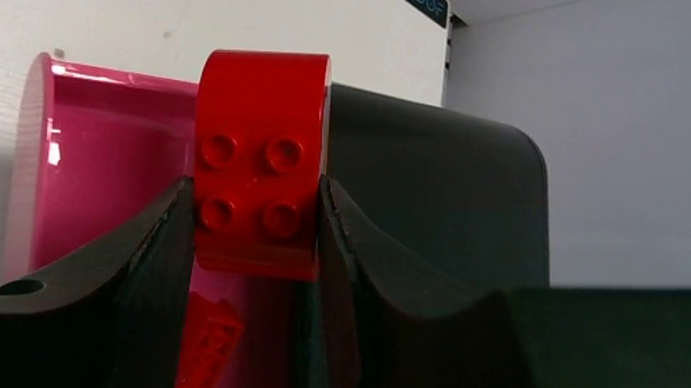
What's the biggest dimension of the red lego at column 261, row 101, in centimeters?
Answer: 5.8 centimeters.
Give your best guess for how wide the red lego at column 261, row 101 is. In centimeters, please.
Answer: 3.2 centimeters.
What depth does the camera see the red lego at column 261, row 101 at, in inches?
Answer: 5.5 inches.
